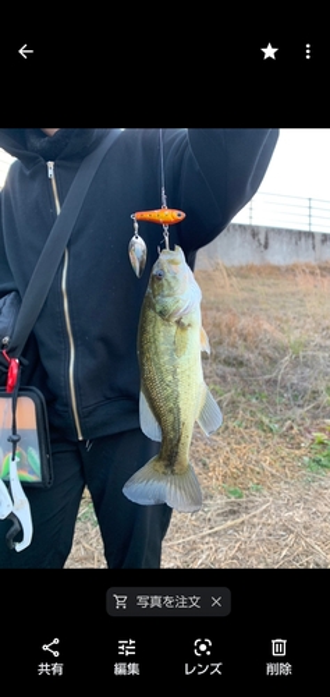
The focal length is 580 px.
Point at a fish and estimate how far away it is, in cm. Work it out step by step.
Position in the image: (173, 385)
Endpoints: (170, 505), (176, 246)
Size in the image = √((176 - 170)² + (505 - 246)²) = 259 px
Physical size ≈ 39.4 cm
Distance = focal length · physical size / size in the image = 580 · 39.4 / 259 = 88.2 cm
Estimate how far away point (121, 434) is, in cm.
108.3
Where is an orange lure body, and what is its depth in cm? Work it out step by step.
Position in the image: (160, 216)
Endpoints: (132, 216), (184, 216)
Size in the image = 184 - 132 = 52 px
Physical size ≈ 7.3 cm
Distance = focal length · physical size / size in the image = 580 · 7.3 / 52 = 81.4 cm
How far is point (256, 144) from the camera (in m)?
0.809
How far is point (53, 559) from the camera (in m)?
1.129
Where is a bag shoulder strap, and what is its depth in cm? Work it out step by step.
Position in the image: (56, 246)
Endpoints: (11, 354), (112, 128)
Size in the image = √((112 - 11)² + (354 - 128)²) = 248 px
Physical size ≈ 43.2 cm
Distance = focal length · physical size / size in the image = 580 · 43.2 / 248 = 101.0 cm
